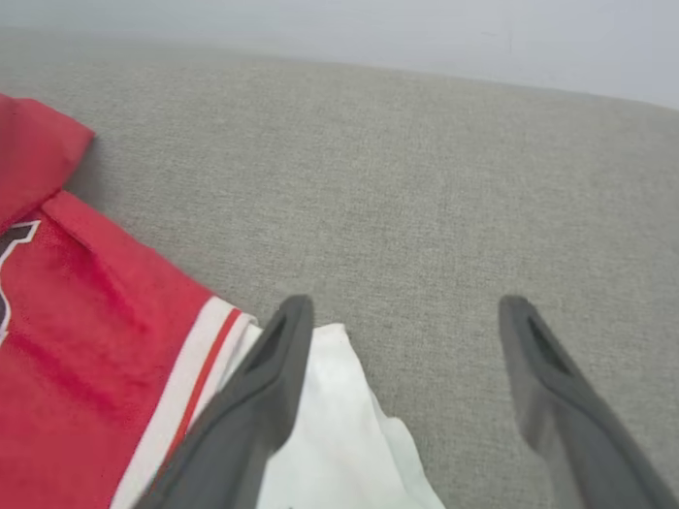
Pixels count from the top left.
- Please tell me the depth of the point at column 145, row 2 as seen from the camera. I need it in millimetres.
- about 569mm
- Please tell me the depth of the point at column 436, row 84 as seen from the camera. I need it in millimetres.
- about 377mm
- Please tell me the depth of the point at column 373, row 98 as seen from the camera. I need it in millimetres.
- about 351mm
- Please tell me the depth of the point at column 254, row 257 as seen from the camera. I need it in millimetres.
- about 238mm
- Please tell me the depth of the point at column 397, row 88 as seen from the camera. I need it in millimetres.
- about 365mm
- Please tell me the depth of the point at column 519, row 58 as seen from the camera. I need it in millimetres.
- about 515mm
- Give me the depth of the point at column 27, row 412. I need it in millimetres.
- about 184mm
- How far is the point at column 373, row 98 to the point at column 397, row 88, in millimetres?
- about 27mm
